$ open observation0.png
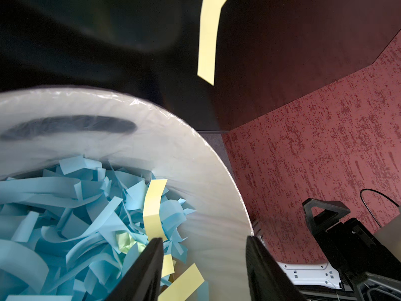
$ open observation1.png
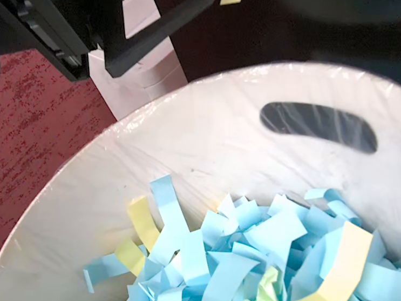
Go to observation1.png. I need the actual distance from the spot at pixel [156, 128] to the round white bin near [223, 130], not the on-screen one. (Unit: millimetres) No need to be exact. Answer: About 55 millimeters.
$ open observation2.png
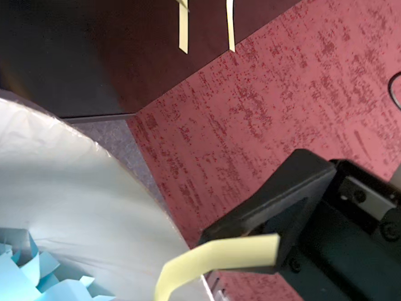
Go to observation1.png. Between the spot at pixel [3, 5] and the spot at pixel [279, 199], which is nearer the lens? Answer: That would be the spot at pixel [3, 5].
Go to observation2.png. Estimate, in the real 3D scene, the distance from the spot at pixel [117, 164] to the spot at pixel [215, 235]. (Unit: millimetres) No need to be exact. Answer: approx 68 millimeters
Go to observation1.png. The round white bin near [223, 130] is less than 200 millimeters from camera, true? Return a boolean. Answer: False
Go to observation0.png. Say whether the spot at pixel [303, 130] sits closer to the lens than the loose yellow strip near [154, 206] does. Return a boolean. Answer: False
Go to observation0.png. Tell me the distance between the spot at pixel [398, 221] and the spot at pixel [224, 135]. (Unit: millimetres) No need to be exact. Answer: approx 718 millimeters
